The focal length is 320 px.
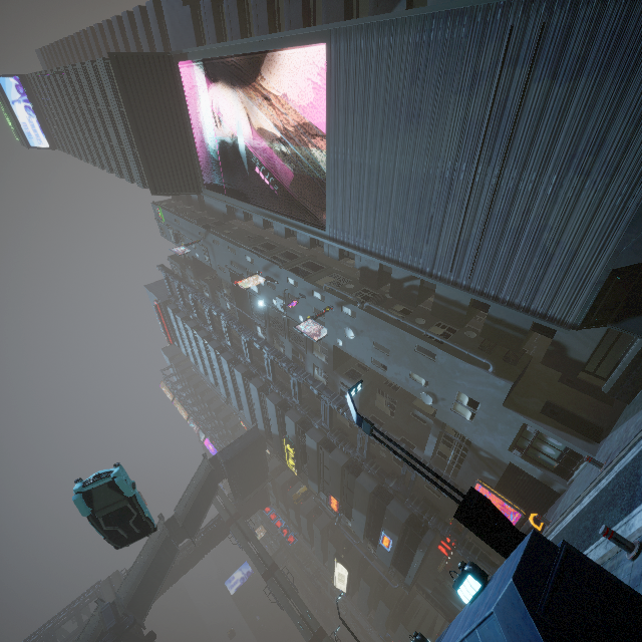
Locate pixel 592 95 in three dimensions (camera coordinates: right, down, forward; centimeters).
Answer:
(734, -609, 868)

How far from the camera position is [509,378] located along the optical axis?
52.6 ft

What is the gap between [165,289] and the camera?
5053cm

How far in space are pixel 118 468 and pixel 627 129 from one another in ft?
62.6

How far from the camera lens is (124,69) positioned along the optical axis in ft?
73.4

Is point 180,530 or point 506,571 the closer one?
point 506,571

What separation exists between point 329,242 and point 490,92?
982cm

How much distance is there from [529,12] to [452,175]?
4.49 metres

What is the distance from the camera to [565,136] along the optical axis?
30.9 ft

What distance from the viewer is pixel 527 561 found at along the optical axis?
462 cm

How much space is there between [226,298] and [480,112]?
1246 inches

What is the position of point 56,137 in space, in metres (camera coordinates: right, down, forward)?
(-37.31, -25.84, 45.31)

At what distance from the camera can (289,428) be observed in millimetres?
31625

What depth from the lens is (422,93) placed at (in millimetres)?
11680

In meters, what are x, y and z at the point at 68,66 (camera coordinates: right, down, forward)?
(-22.85, -23.04, 29.08)

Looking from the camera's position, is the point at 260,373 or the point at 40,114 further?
the point at 40,114

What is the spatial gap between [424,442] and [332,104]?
75.1 feet

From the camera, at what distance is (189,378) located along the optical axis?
7075 centimetres

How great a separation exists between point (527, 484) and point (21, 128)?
242 ft

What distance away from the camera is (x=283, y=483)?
51.2m

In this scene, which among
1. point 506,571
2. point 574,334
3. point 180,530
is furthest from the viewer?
point 180,530

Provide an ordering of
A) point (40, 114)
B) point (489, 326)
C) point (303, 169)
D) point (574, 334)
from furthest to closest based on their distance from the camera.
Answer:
point (40, 114), point (303, 169), point (489, 326), point (574, 334)

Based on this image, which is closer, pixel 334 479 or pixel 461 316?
pixel 461 316
